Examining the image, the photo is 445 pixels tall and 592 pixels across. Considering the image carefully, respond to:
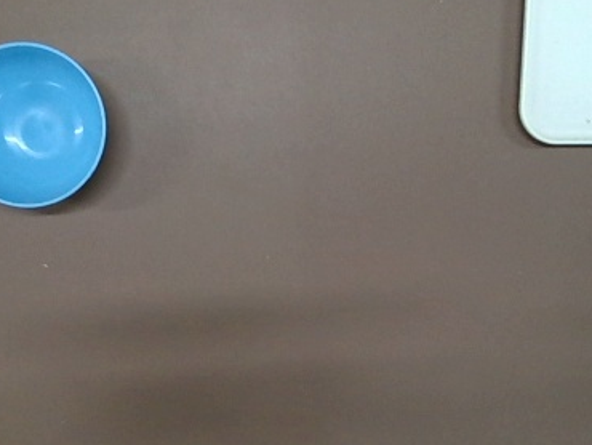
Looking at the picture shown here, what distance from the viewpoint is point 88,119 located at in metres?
0.520

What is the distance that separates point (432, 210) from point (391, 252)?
5.3 centimetres

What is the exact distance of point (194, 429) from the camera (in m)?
0.575

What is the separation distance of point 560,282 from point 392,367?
17.3cm

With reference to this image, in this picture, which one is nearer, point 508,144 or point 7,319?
point 7,319

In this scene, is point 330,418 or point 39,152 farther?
point 330,418

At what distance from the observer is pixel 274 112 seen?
55.9cm

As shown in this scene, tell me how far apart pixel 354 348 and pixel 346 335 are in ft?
0.048

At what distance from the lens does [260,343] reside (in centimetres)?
57.5

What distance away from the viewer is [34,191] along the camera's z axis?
515 mm

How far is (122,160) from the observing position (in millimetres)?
547

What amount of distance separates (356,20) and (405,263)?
0.727 feet

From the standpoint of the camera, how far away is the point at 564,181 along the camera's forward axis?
23.44 inches

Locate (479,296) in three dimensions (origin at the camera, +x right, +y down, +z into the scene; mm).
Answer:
(168, 70, 595)

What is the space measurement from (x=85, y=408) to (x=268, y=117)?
1.052 ft

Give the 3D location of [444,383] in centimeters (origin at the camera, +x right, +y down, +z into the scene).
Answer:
(13.8, 15.2, 59.9)

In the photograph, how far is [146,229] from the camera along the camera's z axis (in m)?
0.554

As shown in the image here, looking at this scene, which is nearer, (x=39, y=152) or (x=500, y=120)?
(x=39, y=152)

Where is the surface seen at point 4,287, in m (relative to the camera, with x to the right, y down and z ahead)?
(-0.270, 0.060, 0.543)

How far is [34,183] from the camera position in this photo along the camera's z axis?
52.1 cm
